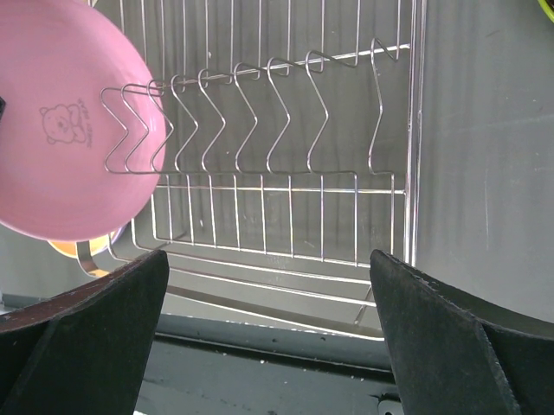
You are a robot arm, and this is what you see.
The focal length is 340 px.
Operator: Which way must you shift to be aligned with the dish rack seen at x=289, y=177: left or right?
Robot: Right
Operator: how much left or right till im lined up with the pink plate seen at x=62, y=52
In meters, please.
Robot: 0.169 meters to the left
Operator: Give me the depth of the dish rack. In meters, please.
Robot: 0.334 meters
Operator: How far to go forward till I'm level with the pink plate in meters?
Robot: 0.193 meters
